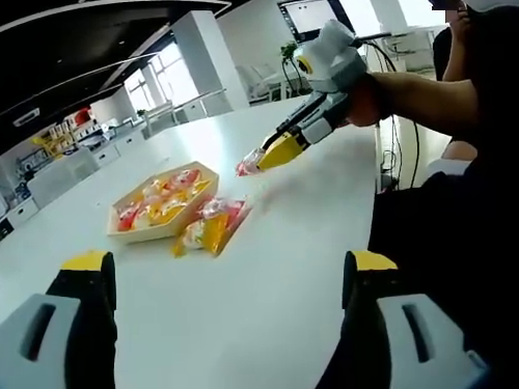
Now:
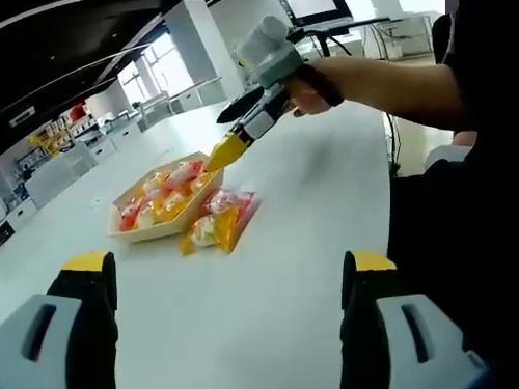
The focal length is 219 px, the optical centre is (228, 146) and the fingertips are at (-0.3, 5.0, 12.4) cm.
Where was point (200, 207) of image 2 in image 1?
[193, 212]
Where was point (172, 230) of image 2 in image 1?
[166, 233]
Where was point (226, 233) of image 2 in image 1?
[215, 238]
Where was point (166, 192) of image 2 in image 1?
[164, 198]
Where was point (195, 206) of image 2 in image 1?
[188, 212]
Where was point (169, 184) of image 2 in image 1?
[167, 190]
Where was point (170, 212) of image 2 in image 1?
[165, 216]
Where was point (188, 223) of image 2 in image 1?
[181, 227]
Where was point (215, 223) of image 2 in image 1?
[205, 227]
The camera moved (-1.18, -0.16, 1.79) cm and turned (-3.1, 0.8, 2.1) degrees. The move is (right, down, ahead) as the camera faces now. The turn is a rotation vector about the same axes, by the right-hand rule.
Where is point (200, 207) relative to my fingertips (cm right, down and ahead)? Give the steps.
In image 1: (193, 212)
Lens distortion: small
With the camera's turn undone = (193, 212) rotated by (3.1, -0.8, -2.1) degrees = (193, 201)
Parallax in x = 193 - 200 = -7 px, too small to triangulate
Depth by eye ≈ 26.4 cm
Right of the camera ≈ -3.5 cm
Down from the camera ≈ 7.5 cm
From the fingertips = (right, down, depth) - fingertips = (-3.5, 7.5, 26.4) - (-0.3, 5.0, 12.4) = (-3.2, 2.5, 14.0) cm
If I closed now, would that point be between the fingertips? no
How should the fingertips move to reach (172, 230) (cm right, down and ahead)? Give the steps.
In image 1: (166, 233)
Lens distortion: small
With the camera's turn undone = (166, 233) rotated by (3.1, -0.8, -2.1) degrees = (167, 222)
Parallax in y = 222 - 230 = -8 px, too small to triangulate
Depth by eye ≈ 24.5 cm
Right of the camera ≈ -6.8 cm
Down from the camera ≈ 10.2 cm
From the fingertips = (right, down, depth) - fingertips = (-6.8, 10.2, 24.5) - (-0.3, 5.0, 12.4) = (-6.5, 5.2, 12.1) cm
If I closed now, would that point be between the fingertips? no
